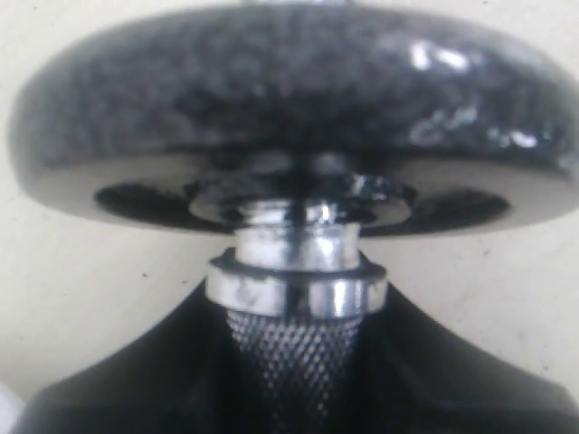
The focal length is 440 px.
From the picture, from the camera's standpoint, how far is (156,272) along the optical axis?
129mm

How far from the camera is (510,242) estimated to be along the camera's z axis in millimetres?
122

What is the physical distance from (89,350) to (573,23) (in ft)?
0.538

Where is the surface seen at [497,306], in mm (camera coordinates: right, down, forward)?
(57, 30, 121)

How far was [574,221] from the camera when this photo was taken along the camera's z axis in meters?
0.121

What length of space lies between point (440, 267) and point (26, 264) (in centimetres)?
11.9

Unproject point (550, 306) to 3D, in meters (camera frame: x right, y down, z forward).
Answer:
(0.070, 0.029, 0.120)

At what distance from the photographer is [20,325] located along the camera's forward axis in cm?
13.1

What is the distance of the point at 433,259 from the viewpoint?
0.124m

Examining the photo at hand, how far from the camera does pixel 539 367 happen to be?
12.0 cm

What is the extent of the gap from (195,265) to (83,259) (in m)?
0.033

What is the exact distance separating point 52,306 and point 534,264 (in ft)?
0.446

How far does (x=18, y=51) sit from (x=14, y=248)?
0.195 feet

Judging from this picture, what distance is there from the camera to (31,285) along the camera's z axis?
132 millimetres

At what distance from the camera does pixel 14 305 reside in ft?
0.432

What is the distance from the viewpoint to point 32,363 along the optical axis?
0.131 metres

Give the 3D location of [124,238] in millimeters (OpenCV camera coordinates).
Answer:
(-48, 12, 131)
